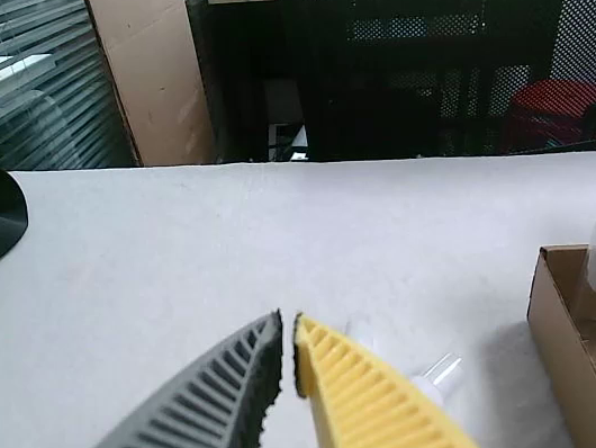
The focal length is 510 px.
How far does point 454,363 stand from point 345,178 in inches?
9.73

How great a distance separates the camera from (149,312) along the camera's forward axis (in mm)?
379

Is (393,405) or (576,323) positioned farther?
(576,323)

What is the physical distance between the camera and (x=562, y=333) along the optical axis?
0.266 m

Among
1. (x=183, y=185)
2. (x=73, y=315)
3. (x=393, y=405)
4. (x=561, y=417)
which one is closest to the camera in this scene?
(x=393, y=405)

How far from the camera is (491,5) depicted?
0.696m

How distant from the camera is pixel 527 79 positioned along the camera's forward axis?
75.3 centimetres

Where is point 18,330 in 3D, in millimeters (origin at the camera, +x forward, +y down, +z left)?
(383, 78, 204)

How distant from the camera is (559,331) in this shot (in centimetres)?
26.9

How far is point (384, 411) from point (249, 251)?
0.331 meters

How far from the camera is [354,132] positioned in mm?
863

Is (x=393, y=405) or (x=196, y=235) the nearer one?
(x=393, y=405)

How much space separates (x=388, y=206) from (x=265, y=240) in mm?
115

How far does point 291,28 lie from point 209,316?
1.791 ft

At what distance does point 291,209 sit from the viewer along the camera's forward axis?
1.543ft

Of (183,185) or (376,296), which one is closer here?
(376,296)

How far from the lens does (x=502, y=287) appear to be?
0.353m

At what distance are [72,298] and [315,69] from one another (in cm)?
54.2

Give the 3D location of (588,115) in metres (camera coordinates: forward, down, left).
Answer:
(0.771, -0.168, -0.451)

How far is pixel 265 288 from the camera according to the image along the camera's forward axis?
383 mm

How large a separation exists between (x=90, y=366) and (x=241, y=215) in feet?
0.608

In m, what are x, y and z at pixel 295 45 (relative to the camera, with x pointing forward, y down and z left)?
(0.788, -0.276, 0.004)

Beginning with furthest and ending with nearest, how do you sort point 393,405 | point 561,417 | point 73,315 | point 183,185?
point 183,185
point 73,315
point 561,417
point 393,405
